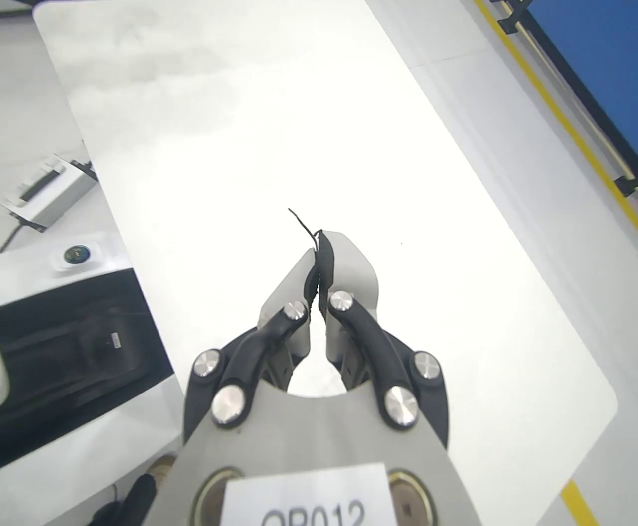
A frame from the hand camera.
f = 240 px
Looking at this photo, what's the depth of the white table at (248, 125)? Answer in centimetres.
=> Approx. 35.9 centimetres
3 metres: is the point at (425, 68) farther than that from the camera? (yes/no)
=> No
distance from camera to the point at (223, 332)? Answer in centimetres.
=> Approx. 28.1 centimetres
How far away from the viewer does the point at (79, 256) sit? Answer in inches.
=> Approx. 21.4 inches
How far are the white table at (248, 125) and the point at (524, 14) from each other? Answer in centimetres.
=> Approx. 240.5 centimetres
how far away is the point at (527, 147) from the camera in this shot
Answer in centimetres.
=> Approx. 142.2 centimetres
